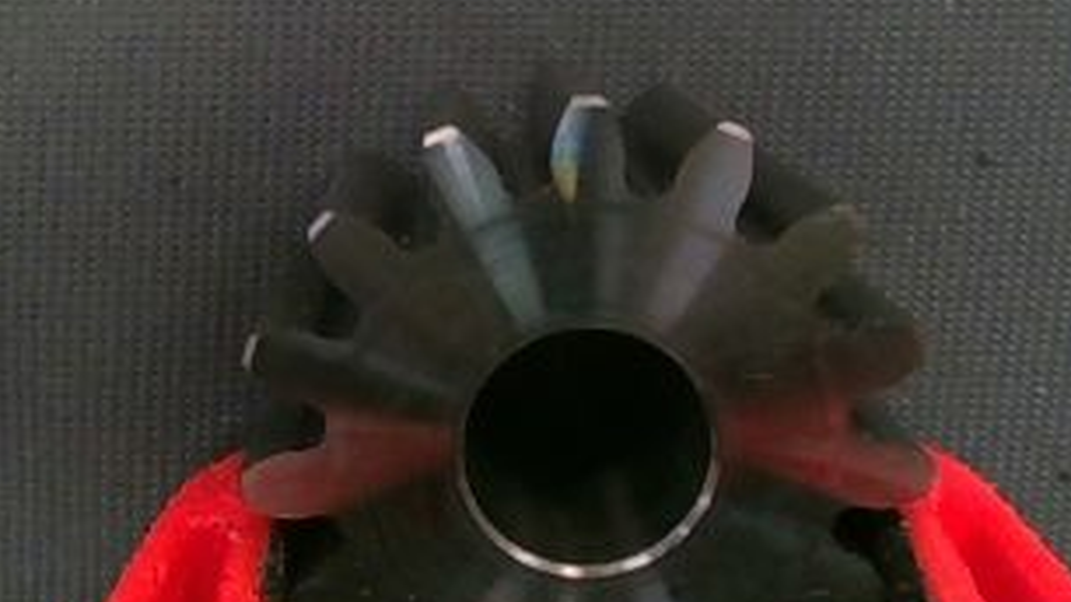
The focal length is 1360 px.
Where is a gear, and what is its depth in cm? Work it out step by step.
Position in the image: (551, 477)
Edges: (255, 446), (870, 414)
Size in the image = √((870 - 255)² + (446 - 414)²) = 616 px
Physical size ≈ 3.7 cm
Depth = focal length · physical size / size in the image = 1360 · 3.7 / 616 = 8.2 cm
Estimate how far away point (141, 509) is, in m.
0.117
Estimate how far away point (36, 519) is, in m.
0.117
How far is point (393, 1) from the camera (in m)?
0.109
